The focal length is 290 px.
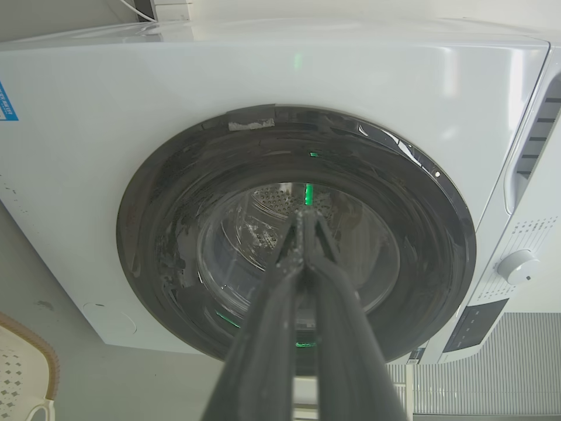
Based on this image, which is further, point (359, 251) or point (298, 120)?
point (359, 251)

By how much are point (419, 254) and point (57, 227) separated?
0.551 m

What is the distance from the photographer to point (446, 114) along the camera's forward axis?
0.276 meters

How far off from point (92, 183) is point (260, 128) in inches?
10.66

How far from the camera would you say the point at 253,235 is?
474mm

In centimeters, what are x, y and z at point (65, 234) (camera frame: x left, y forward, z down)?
(34.3, 48.7, 3.9)

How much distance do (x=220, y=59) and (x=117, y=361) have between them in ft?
2.549

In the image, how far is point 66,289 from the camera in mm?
586

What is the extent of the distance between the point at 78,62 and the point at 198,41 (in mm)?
143

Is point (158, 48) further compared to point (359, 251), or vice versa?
point (359, 251)

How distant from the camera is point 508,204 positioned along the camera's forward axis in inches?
13.75

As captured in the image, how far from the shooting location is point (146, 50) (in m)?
0.301

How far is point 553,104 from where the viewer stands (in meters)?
0.272

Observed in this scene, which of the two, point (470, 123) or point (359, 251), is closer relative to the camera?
point (470, 123)

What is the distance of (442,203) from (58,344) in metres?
0.736

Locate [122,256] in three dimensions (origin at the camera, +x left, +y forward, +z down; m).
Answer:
(0.221, 0.425, 0.064)

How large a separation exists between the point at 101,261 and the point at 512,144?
629 mm

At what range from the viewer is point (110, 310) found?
0.602 metres

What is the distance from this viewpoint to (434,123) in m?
0.283

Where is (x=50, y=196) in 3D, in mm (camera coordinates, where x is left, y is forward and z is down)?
(336, 443, -21)

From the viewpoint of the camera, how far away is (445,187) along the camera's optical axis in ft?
0.978
